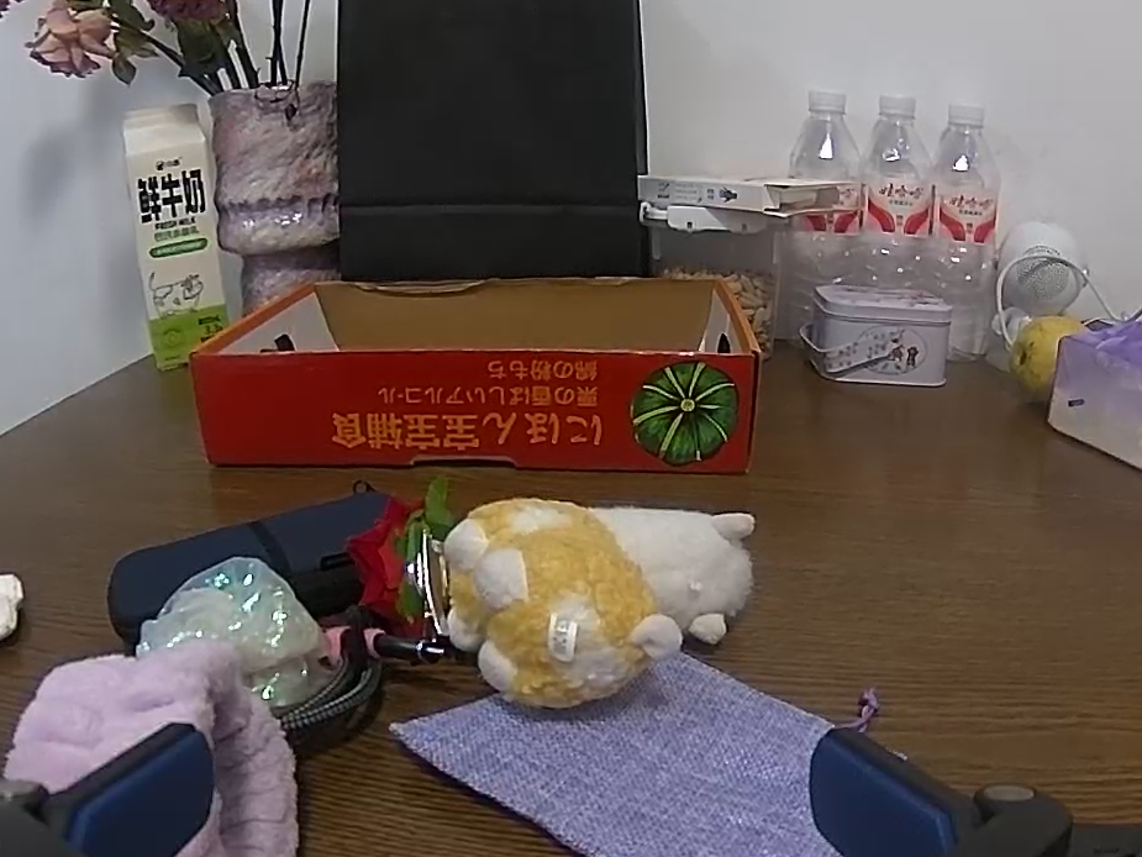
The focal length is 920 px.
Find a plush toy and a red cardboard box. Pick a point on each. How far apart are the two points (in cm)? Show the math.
Plush toy: at (571, 598), depth ≈ 27.4 cm
Red cardboard box: at (501, 369), depth ≈ 50.0 cm
Offset across the image ≈ 10.8 cm
Depth offset = 50.0 - 27.4 = 22.6 cm
Total distance = sqrt(offset across the image^2 + depth offset^2) = sqrt(10.8^2 + 22.6^2) = 25.0 cm
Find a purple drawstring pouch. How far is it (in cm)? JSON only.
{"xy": [673, 782], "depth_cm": 27.4}
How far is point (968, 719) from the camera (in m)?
0.302
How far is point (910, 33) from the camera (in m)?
0.674
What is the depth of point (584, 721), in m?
0.297
